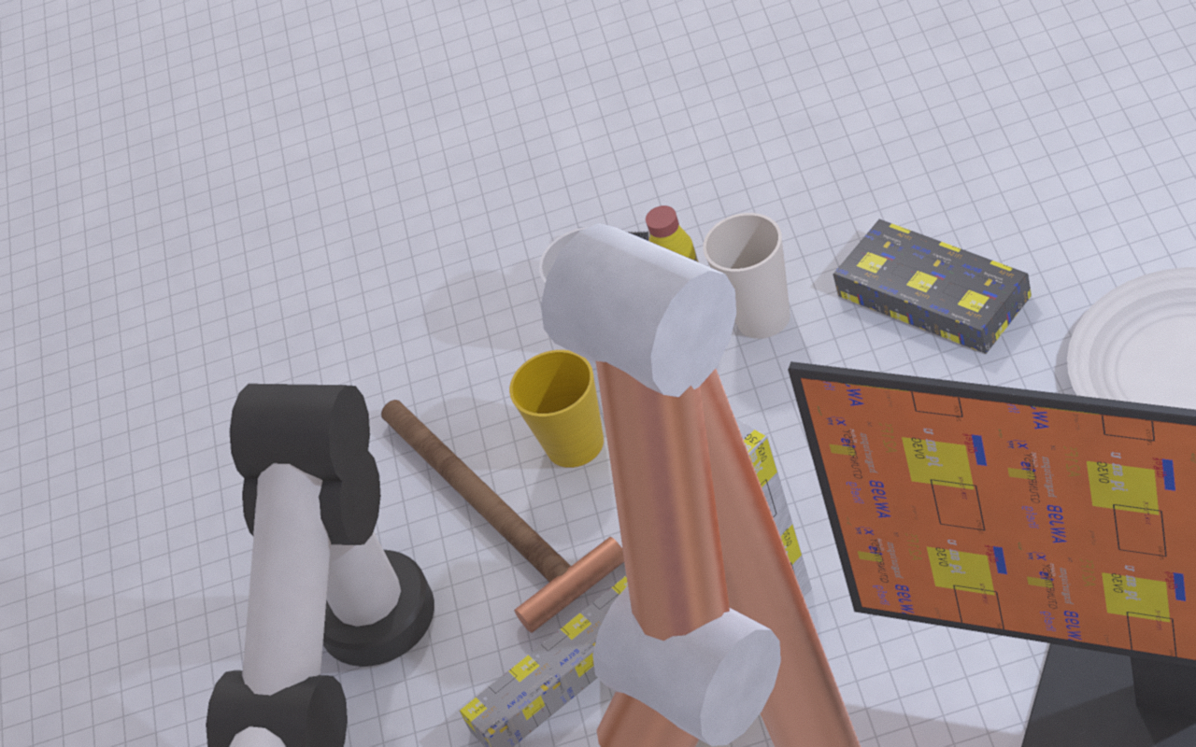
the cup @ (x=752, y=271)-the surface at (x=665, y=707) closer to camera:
the surface at (x=665, y=707)
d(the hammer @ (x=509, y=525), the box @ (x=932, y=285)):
0.46 m
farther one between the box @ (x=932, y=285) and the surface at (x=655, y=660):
the box @ (x=932, y=285)
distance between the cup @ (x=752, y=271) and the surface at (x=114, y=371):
0.71 m
